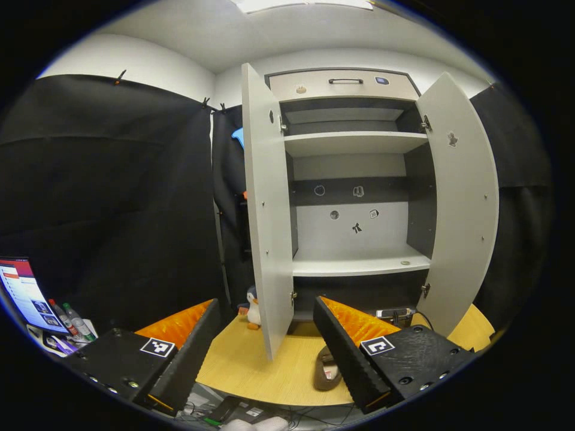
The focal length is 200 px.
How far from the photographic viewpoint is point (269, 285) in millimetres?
343

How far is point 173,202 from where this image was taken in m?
0.842

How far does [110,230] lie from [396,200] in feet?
3.951

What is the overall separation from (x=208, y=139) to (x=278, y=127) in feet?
2.615

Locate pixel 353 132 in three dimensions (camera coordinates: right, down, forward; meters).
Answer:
(0.194, -0.271, 0.485)

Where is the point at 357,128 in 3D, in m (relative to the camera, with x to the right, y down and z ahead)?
(0.313, -0.428, 0.716)

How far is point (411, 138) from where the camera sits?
46.2cm

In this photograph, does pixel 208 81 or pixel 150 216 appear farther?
pixel 208 81

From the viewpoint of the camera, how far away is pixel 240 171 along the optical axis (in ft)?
3.708

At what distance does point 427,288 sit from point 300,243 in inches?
22.03

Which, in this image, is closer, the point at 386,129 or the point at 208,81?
the point at 386,129

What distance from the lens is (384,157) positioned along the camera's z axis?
0.713m

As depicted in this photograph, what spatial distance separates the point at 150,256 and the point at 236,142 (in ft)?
3.005

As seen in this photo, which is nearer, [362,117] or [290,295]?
[290,295]

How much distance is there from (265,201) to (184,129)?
91.2 cm

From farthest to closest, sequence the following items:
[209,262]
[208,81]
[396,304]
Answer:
[208,81] > [209,262] > [396,304]

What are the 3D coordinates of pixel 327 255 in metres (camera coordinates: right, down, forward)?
(0.153, 0.174, 0.704)

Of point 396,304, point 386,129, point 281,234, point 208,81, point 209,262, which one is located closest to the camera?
point 281,234

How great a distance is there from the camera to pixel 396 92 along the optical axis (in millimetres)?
430

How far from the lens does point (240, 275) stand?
46.90 inches

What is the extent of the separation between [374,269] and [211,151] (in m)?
1.139

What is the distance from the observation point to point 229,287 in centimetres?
120.3

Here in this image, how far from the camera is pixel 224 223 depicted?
1159 millimetres
